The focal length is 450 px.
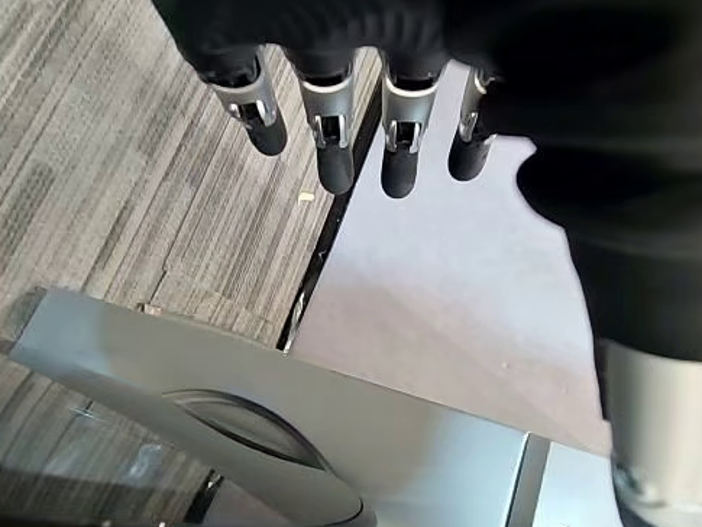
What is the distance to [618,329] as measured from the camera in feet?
0.228

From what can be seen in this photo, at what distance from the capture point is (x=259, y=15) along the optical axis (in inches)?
2.75

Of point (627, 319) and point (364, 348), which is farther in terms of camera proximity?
point (364, 348)

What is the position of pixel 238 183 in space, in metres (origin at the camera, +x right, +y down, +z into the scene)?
(-0.202, -0.143, 0.838)

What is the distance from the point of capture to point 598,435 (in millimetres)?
687

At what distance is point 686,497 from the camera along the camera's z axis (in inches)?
3.19

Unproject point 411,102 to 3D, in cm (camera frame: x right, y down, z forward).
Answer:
(1.7, -4.5, 12.8)

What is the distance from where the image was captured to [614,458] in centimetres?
8.8

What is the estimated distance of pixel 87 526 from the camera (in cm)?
9.5

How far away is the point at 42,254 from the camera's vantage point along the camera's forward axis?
0.612 metres

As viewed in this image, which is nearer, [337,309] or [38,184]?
[38,184]

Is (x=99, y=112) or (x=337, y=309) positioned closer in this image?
(x=99, y=112)

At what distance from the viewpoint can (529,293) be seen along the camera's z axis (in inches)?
32.05

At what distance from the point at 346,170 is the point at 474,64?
11.5cm

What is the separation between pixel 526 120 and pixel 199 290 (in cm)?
78.0

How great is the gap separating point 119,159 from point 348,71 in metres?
0.654

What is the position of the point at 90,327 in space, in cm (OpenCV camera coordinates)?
(-29.6, 7.5, 53.6)

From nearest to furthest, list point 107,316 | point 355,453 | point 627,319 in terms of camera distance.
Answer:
1. point 627,319
2. point 355,453
3. point 107,316

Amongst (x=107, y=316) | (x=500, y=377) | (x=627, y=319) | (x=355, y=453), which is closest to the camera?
(x=627, y=319)

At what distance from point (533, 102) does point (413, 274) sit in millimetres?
868

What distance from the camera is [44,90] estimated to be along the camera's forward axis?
600 mm

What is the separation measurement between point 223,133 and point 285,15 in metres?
0.791

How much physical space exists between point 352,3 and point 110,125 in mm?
704
